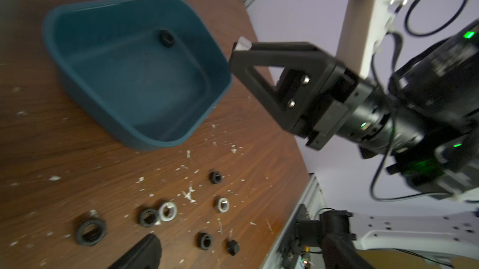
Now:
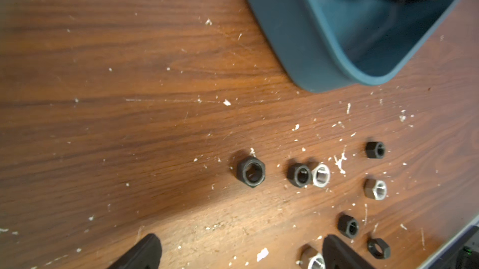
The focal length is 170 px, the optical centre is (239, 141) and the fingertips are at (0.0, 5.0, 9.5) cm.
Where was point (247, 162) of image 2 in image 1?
[83, 225]
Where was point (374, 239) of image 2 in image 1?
[229, 241]
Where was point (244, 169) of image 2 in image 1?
[79, 233]
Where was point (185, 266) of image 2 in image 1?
out of view
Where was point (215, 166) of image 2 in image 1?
[45, 240]
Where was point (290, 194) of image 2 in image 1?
[144, 236]
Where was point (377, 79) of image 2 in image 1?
[173, 142]
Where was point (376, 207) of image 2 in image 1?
[227, 218]
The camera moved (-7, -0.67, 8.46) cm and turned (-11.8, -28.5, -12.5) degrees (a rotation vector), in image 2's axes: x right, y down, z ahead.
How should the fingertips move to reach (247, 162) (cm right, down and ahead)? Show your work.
Same point in image 1: (83, 225)
Lens distortion: small
Without the rotation = (83, 225) rotated by (11.8, 28.5, 12.5) degrees = (194, 153)
Disparity in x = 194 − 247 = -53 px
Pixels from centre = 194 − 239 = -45 px
Depth = (focal length × move right − pixels from centre × move ahead) / disparity = (170 × (-7) − (-45) × 8.46) / (-53) = (-1190 − (-380.7)) / (-53) = -809.3 / (-53) = 15.3 cm
Right of the camera ≈ 0.8 cm
Down from the camera ≈ 1.7 cm
From the fingertips = (right, down, depth) − fingertips = (0.8, 1.7, 15.3) − (0.0, 5.0, 9.5) = (0.8, -3.3, 5.8) cm
Would the fingertips close on that exact spot? no
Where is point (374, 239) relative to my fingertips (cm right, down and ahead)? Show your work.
Same point in image 1: (229, 241)
Lens distortion: small
Without the rotation = (229, 241) rotated by (11.8, 28.5, 12.5) degrees = (297, 208)
Disparity in x = 297 − 374 = -77 px
Pixels from centre = 297 − 239 = 58 px
Depth = (focal length × move right − pixels from centre × move ahead) / disparity = (170 × (-7) − 58 × 8.46) / (-77) = (-1190 − 490.68) / (-77) = -1680.68 / (-77) = 21.8 cm
Right of the camera ≈ 17.4 cm
Down from the camera ≈ 11.6 cm
From the fingertips = (right, down, depth) − fingertips = (17.4, 11.6, 21.8) − (0.0, 5.0, 9.5) = (17.4, 6.6, 12.3) cm
Would the fingertips close on that exact spot? no
